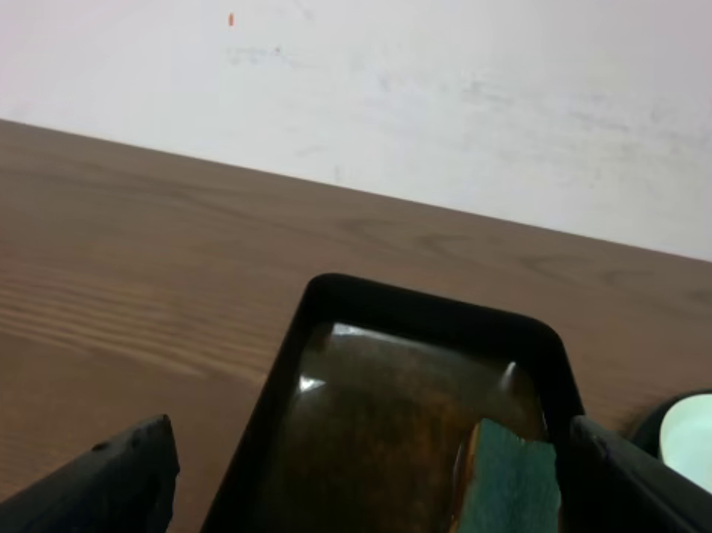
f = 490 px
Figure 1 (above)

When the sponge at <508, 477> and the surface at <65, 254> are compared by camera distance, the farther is the surface at <65, 254>.
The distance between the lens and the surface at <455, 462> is 0.290 m.
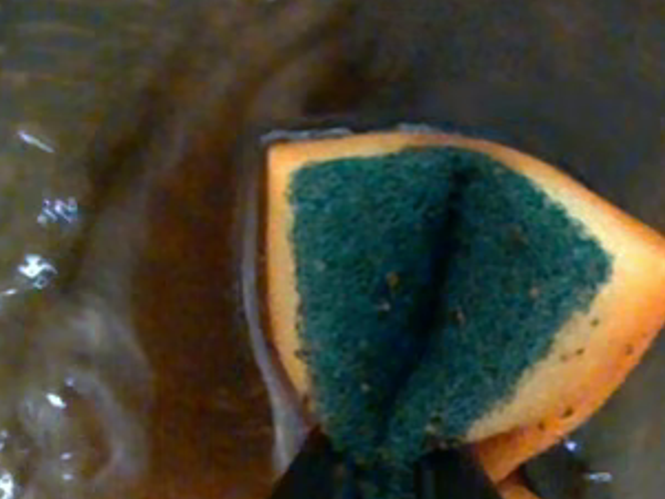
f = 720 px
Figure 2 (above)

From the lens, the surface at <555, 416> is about 0.083 m away.
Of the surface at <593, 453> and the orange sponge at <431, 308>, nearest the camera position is the orange sponge at <431, 308>.
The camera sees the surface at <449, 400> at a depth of 0.079 m.
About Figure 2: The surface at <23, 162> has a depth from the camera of 0.101 m.
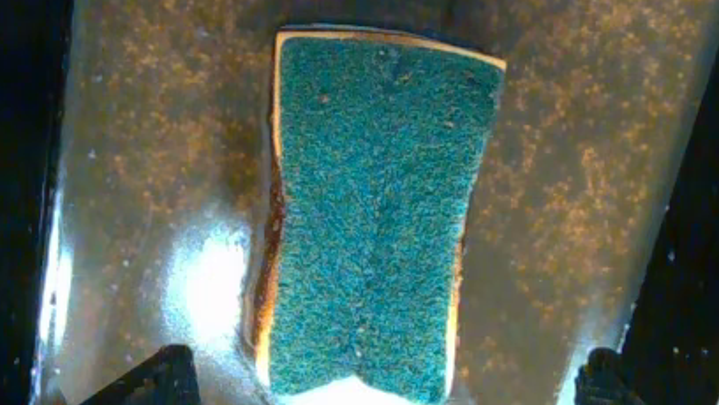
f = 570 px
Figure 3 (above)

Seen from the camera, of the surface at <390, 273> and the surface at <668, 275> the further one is the surface at <668, 275>.
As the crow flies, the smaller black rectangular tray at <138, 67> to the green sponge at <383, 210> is 0.075 m.
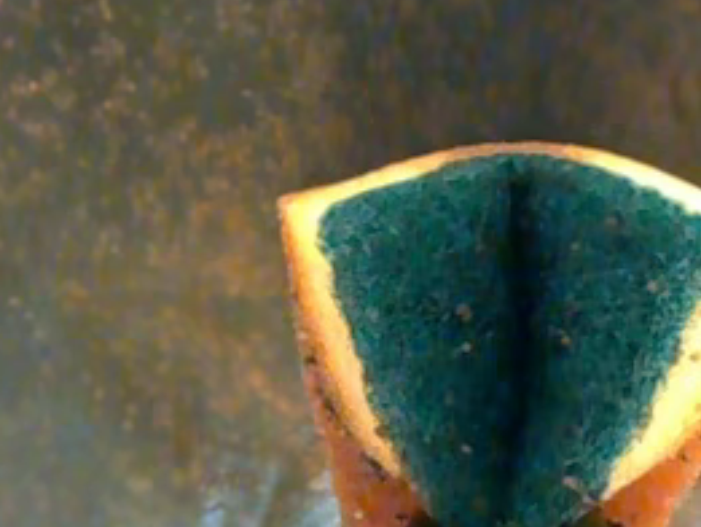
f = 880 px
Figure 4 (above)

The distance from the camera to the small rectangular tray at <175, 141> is 0.173 m.
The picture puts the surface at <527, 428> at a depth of 0.080 m.
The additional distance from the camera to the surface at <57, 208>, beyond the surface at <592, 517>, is 0.099 m.
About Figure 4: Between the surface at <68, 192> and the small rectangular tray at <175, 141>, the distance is 0.023 m.
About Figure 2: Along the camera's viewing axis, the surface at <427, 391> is 0.079 m out.
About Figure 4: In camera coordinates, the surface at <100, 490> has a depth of 0.180 m.
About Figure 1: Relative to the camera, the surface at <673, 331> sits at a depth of 0.458 m.
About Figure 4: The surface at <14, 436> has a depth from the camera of 0.183 m.
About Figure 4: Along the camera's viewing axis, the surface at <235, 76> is 0.170 m out.
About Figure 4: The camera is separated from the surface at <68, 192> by 0.178 m.
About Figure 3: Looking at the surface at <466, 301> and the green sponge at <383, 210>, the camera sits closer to the green sponge at <383, 210>.
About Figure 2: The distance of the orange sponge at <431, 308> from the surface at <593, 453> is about 0.048 m.
